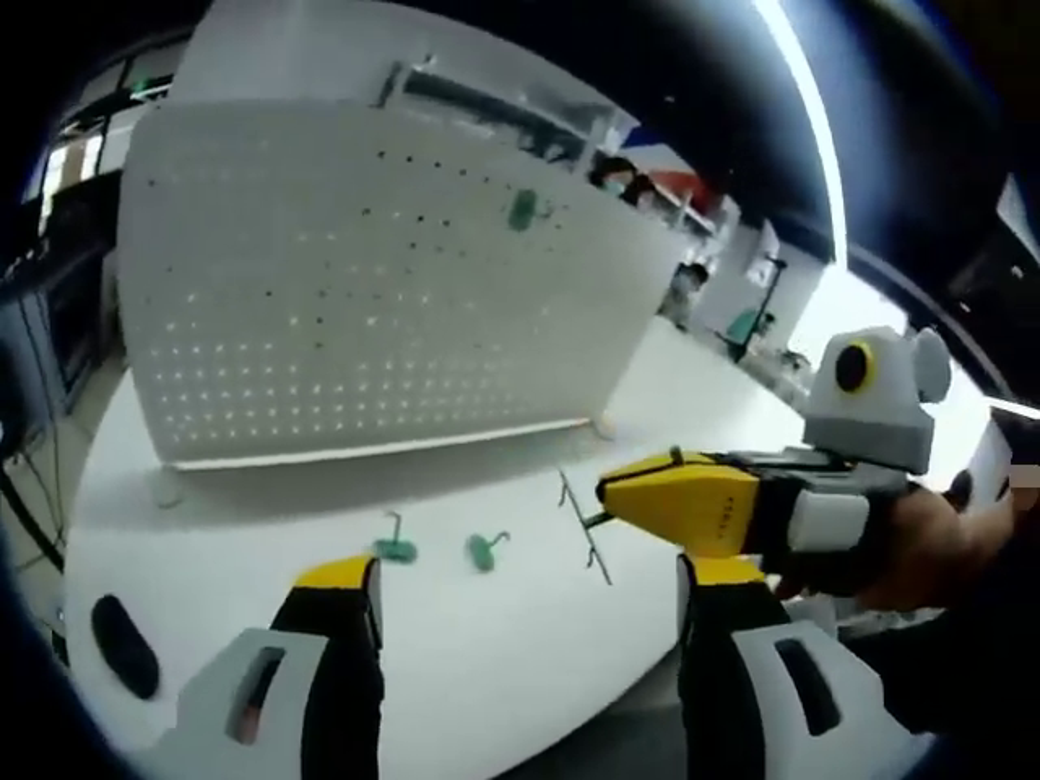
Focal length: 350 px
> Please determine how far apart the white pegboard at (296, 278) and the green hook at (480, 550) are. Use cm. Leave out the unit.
32.2
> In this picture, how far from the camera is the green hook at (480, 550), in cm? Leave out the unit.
34.4
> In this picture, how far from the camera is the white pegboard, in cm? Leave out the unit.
23.5
